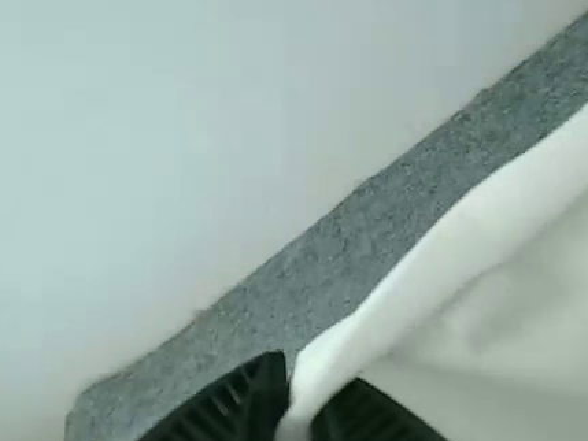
What's the depth of the spot at pixel (34, 173) in this frame?
(a) 0.831 m (b) 0.446 m
b
At what distance from the camera does the spot at pixel (103, 380) appear?
(a) 0.327 m (b) 1.989 m (c) 1.090 m (d) 0.597 m
d
What's the depth to the spot at pixel (44, 19)?
(a) 0.387 m (b) 0.731 m
a
If I'm looking through this camera, how far away is the spot at pixel (513, 70)?
(a) 0.606 m (b) 0.429 m (c) 0.304 m
b
How far off is the spot at pixel (424, 200) from whoever took this picture?
(a) 0.839 m (b) 0.419 m
b
Which sits closer to the camera, the spot at pixel (21, 71) or the spot at pixel (163, 251), in this frame?
(a) the spot at pixel (163, 251) (b) the spot at pixel (21, 71)
b
The spot at pixel (34, 173) to the spot at pixel (513, 70), how far?
(a) 2.722 m (b) 1.360 m (c) 0.339 m (d) 0.679 m
c
